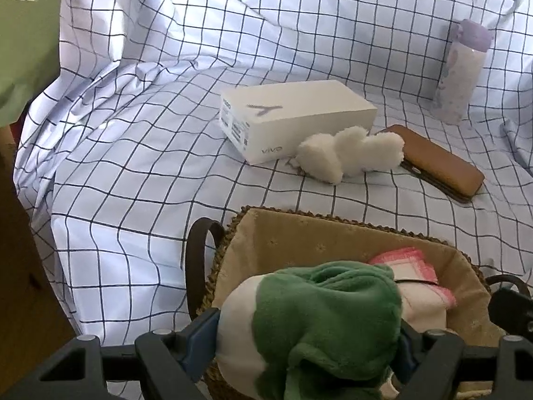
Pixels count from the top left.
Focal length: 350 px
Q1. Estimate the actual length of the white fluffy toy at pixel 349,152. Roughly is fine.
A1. close to 11 cm

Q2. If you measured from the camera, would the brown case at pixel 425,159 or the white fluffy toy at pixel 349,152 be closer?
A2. Looks like the white fluffy toy.

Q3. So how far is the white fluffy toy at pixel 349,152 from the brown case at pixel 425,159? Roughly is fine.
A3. Estimated: 12 cm.

